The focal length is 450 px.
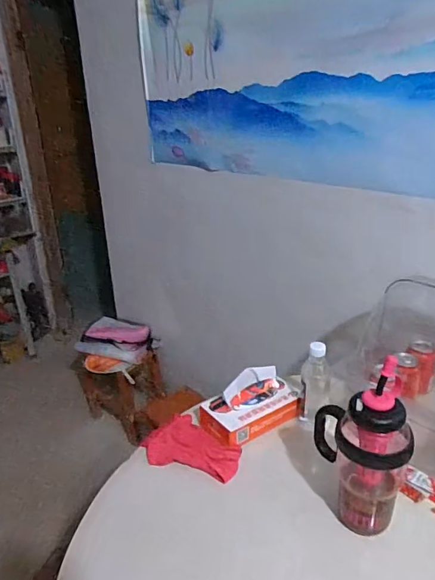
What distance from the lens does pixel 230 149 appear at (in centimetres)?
132.4

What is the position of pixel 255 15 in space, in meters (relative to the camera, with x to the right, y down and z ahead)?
(0.096, -0.686, 1.127)

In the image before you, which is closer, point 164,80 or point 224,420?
point 224,420

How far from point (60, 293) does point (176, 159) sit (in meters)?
1.650

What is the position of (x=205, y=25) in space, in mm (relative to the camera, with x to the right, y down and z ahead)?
(-34, -730, 1247)

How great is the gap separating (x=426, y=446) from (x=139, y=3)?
145.6 centimetres

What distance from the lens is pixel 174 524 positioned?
73.7 centimetres

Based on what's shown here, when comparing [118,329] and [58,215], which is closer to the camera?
[118,329]

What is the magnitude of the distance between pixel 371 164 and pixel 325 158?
0.370 feet

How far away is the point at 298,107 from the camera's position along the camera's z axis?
111.8 centimetres

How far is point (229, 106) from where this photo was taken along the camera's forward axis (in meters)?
1.281

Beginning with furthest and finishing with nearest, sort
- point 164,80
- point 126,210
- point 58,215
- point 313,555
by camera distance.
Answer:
point 58,215 → point 126,210 → point 164,80 → point 313,555

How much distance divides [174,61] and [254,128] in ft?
1.209

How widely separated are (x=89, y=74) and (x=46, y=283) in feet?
4.604

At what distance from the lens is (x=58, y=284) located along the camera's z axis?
2.816 meters

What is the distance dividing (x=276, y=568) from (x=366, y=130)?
2.921ft

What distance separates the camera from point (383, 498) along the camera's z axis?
687 millimetres

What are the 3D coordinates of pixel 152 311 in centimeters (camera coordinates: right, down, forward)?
(-28.7, 9.3, 198.5)

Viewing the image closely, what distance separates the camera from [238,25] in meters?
1.175

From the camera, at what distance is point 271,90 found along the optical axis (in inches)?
45.94

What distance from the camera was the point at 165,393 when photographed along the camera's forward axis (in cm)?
194.3

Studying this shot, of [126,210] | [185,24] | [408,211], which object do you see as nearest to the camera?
[408,211]
